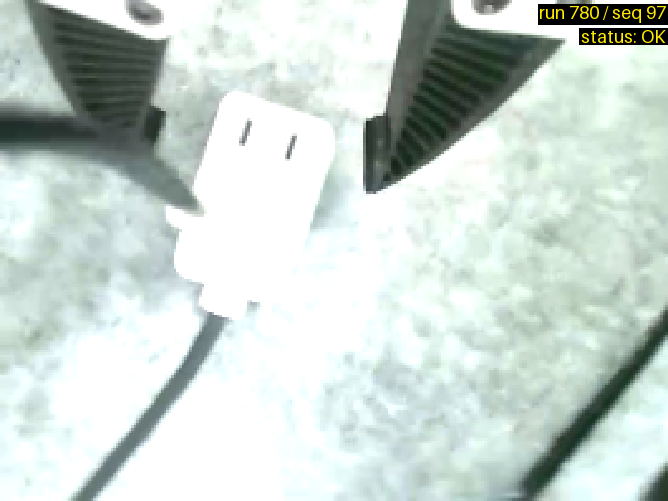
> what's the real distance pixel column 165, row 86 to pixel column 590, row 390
About 15.8 centimetres.
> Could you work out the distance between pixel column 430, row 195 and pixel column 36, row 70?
About 12.5 centimetres.
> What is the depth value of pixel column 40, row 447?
About 13.4 centimetres.
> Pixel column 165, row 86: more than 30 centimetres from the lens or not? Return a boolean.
False
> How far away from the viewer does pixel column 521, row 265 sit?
About 14.5 centimetres.
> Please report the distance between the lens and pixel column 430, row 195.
About 14.6 centimetres.
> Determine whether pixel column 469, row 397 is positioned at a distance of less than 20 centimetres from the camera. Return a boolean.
True
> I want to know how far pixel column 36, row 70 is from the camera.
About 14.2 centimetres.
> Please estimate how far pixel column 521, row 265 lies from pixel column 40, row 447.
About 15.0 centimetres.
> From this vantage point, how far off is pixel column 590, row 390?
About 14.5 centimetres.
